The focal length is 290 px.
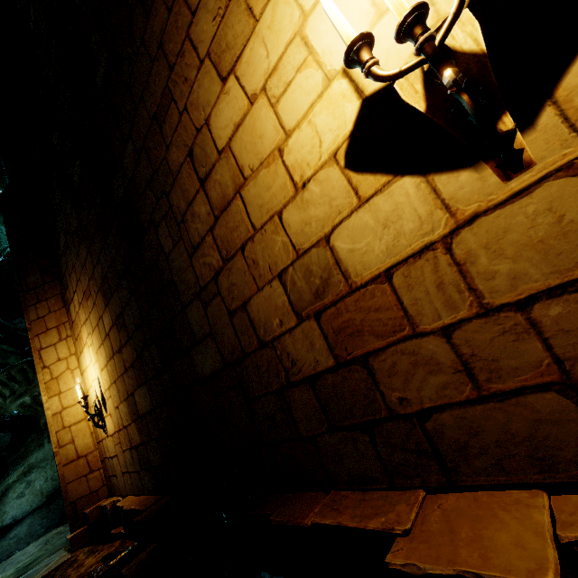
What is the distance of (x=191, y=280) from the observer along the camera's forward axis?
2.58 metres

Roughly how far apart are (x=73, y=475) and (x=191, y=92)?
6926 millimetres

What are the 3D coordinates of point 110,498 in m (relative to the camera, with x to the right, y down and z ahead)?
(-3.28, 3.84, 5.31)

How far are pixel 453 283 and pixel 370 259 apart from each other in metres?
0.38

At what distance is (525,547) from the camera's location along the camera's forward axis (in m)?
0.90

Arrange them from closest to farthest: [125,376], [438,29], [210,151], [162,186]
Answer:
[438,29] → [210,151] → [162,186] → [125,376]

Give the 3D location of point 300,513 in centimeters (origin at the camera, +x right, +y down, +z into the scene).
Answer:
(7, 131, 169)

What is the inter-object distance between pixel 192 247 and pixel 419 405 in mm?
2057

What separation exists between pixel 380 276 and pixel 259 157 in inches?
43.1

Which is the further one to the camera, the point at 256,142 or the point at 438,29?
the point at 256,142

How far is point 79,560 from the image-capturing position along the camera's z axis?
4535 millimetres

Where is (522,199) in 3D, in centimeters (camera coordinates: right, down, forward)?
(81, -31, 101)

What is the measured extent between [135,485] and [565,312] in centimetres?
540

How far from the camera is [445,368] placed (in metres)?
1.24

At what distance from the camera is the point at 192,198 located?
240 centimetres

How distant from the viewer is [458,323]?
3.91 ft

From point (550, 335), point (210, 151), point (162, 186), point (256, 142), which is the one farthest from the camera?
point (162, 186)

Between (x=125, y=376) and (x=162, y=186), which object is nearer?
(x=162, y=186)

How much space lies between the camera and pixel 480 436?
118 cm

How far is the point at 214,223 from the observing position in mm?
2238

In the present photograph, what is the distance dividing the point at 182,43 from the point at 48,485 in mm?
11169

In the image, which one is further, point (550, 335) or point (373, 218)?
point (373, 218)

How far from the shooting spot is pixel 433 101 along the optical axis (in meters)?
1.12
